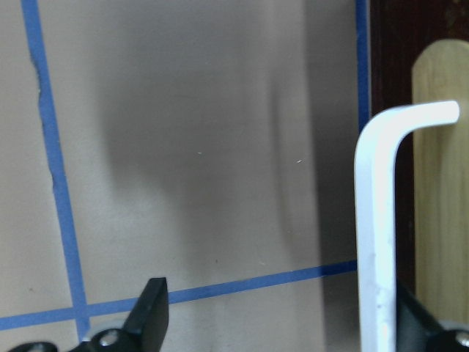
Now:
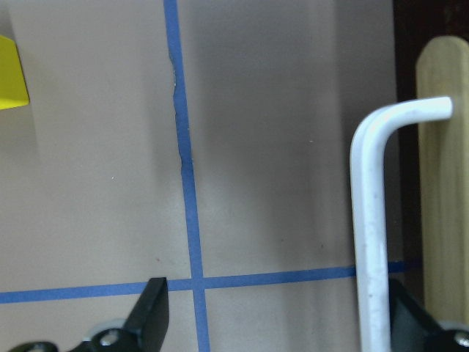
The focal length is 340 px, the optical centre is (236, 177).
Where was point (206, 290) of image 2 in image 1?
[91, 318]
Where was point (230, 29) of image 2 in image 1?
[102, 30]
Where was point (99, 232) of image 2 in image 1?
out of view
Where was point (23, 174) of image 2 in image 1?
out of view
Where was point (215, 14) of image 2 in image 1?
[84, 12]
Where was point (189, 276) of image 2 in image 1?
[70, 305]
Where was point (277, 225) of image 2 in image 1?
[167, 242]
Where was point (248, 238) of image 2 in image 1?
[136, 258]
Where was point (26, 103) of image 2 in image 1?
out of view
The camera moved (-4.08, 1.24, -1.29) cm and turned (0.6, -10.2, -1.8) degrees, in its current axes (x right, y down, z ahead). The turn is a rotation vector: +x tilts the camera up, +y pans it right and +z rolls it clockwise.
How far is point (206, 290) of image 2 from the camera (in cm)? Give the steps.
Match in image 1: (91, 318)
Lens distortion: small
With the camera's turn undone = (91, 318) rotated by (-0.6, 10.2, 1.8) degrees = (154, 310)
Shift in x = 154 - 206 = -52 px
Pixels from centre = 154 - 236 = -82 px
Depth = (focal length * move right - pixels from centre * move ahead) / shift = (340 * (-4.08) - (-82) * (-1.29)) / (-52) = (-1387.2 - 105.78) / (-52) = -1492.98 / (-52) = 28.7 cm
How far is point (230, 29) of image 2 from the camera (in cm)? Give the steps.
Match in image 1: (102, 30)
Lens distortion: small
With the camera's turn undone = (102, 30) rotated by (-0.6, 10.2, 1.8) degrees = (173, 38)
Shift in x = 173 - 230 = -57 px
Pixels from centre = 173 - 236 = -63 px
Depth = (focal length * move right - pixels from centre * move ahead) / shift = (340 * (-4.08) - (-63) * (-1.29)) / (-57) = (-1387.2 - 81.27) / (-57) = -1468.47 / (-57) = 25.8 cm
